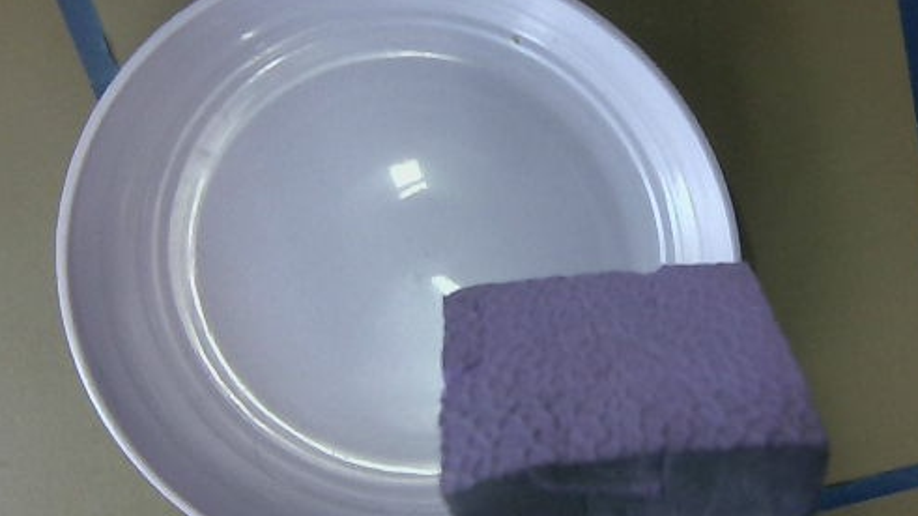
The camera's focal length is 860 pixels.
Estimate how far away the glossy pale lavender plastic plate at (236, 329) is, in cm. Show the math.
Physical size ≈ 19.2 cm
Edge pixels: (132, 466), (581, 6)
Size in the image = √((581 − 132)² + (466 − 6)²) = 643 px
Depth = focal length × physical size / size in the image = 860 × 19.2 / 643 = 25.7 cm
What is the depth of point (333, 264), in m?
0.27
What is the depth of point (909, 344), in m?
0.29
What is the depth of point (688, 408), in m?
0.12
